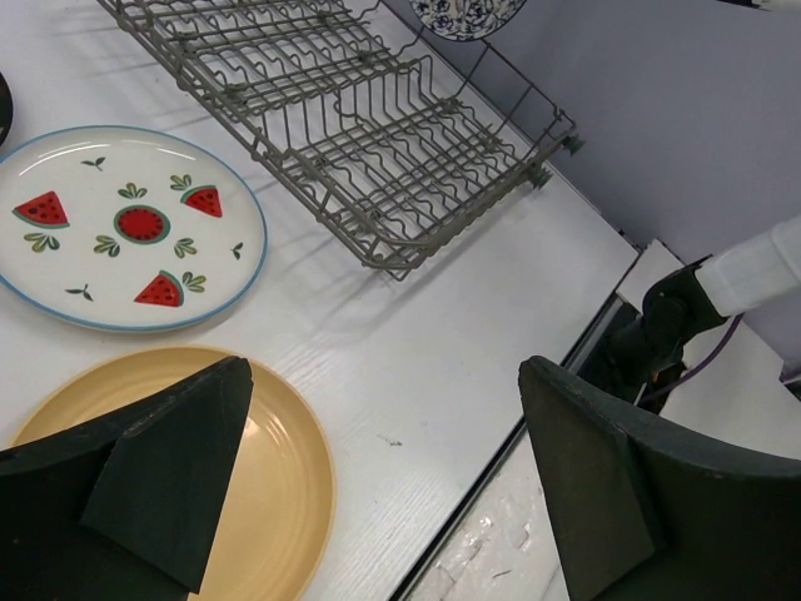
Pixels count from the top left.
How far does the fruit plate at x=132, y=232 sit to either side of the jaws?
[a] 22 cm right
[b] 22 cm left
b
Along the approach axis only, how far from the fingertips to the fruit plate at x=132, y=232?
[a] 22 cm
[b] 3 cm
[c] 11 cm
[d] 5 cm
a
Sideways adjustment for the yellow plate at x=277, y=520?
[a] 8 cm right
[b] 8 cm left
b
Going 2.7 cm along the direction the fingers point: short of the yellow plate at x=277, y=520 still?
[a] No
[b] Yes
a
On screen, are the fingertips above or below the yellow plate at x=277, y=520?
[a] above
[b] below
a
